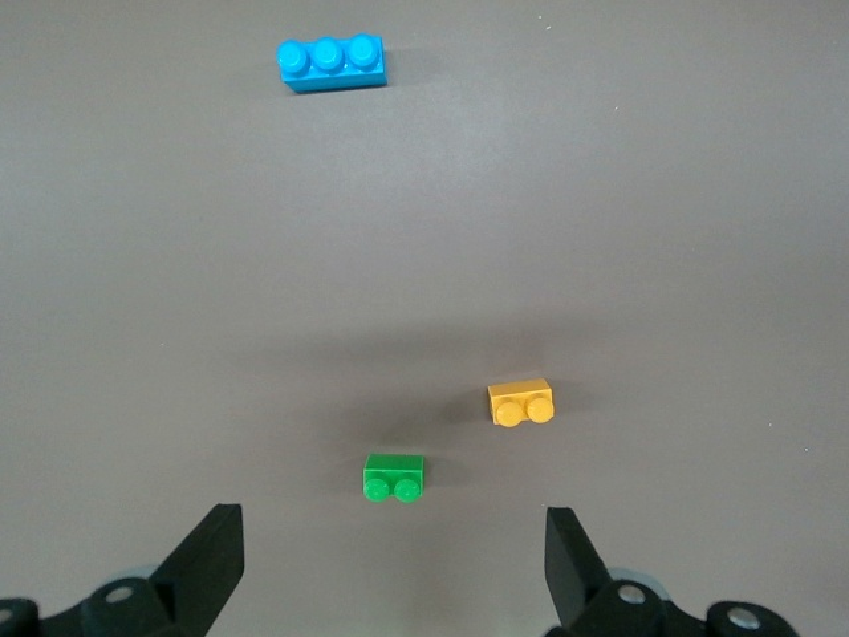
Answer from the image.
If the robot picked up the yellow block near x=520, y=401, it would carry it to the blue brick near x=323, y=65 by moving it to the left in the frame.
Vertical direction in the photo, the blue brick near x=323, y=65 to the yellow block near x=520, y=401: down.
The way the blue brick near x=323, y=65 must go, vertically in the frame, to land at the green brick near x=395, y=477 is down.
